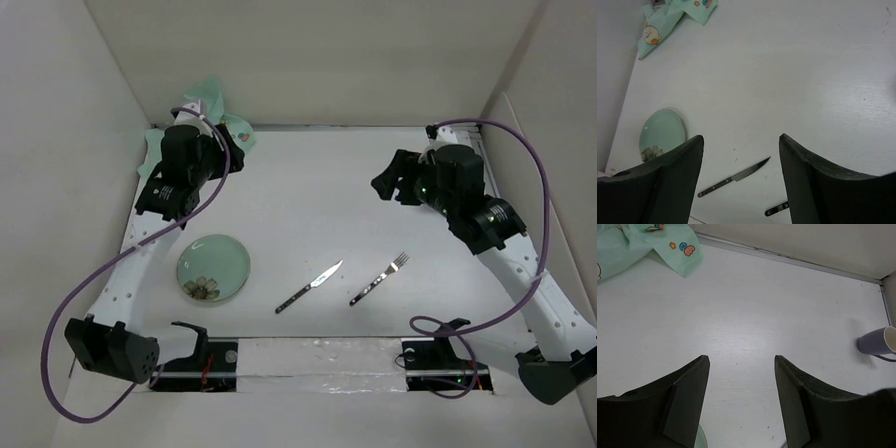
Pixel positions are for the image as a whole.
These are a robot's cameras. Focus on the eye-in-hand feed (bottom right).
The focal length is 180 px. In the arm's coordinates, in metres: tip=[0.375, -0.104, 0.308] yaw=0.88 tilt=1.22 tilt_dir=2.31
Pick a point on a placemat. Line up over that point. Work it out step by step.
Placemat: pixel (667, 245)
Spot straight below the gripper: (698, 382)
Offset right in the image ≈ -0.105 m
Offset up in the image ≈ 0.325 m
Image right, in the arm's axes = (cos(yaw), sin(yaw)) = (cos(0.88), sin(0.88)) = (0.637, 0.771)
Image up, in the arm's axes = (-sin(yaw), cos(yaw)) = (-0.771, 0.637)
Move = offset right × image right + offset up × image up = -0.105 × (0.637, 0.771) + 0.325 × (-0.771, 0.637) = (-0.317, 0.126) m
New position = tip + move = (0.375, -0.104) + (-0.317, 0.126) = (0.058, 0.022) m
Length of the move = √((-0.317)² + 0.126²) = 0.341 m
Lined up before moving (within 0.02 m)? 0.341 ≥ 0.02, so no
